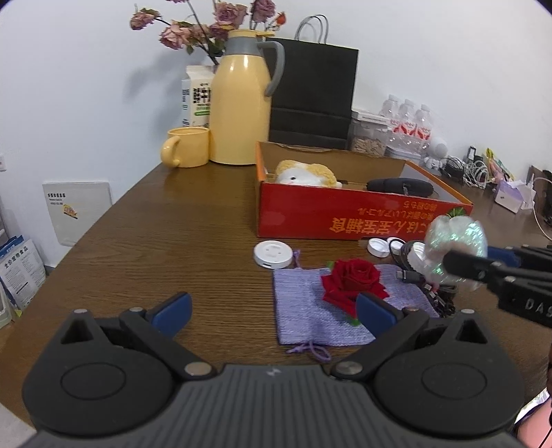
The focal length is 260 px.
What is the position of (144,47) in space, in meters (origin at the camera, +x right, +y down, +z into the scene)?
(-0.423, -0.595, 0.598)

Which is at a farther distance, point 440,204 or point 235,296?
point 440,204

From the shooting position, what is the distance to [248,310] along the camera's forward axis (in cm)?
21.6

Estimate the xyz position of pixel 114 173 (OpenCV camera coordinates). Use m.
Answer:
(-0.598, -0.214, 0.816)

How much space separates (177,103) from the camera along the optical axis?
70.9cm

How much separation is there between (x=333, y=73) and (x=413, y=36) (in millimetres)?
380

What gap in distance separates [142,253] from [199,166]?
322mm

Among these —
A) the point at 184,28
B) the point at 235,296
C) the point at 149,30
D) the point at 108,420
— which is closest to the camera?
the point at 108,420

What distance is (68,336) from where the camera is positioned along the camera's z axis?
64mm

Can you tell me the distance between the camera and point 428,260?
186 millimetres

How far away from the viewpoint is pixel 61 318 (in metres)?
0.168

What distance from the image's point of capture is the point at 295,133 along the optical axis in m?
0.663

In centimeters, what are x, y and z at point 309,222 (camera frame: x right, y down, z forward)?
(4.1, -1.0, 30.3)

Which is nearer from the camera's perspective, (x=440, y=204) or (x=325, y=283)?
(x=325, y=283)

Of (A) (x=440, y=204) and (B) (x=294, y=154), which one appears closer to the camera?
(A) (x=440, y=204)

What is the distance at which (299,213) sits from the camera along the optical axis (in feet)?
0.969

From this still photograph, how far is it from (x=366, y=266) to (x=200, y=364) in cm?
16.9

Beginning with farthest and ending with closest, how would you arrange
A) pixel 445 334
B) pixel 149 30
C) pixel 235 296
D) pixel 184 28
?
pixel 149 30, pixel 184 28, pixel 235 296, pixel 445 334

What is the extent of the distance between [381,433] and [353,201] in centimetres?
27.4

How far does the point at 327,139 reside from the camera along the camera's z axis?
66.8cm

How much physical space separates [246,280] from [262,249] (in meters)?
0.043

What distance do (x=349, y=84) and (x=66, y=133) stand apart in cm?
102.8

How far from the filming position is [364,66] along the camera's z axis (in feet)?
2.140
